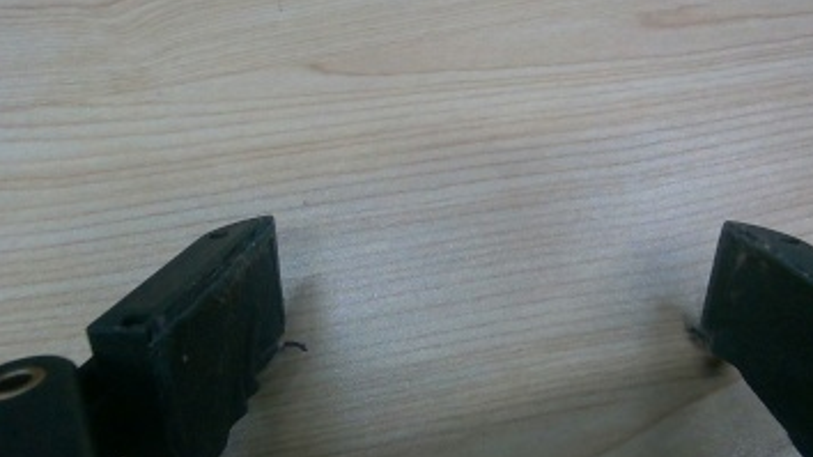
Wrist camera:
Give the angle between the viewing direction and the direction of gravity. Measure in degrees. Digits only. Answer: 27
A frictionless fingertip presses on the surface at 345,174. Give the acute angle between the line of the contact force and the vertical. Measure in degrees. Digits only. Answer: 0
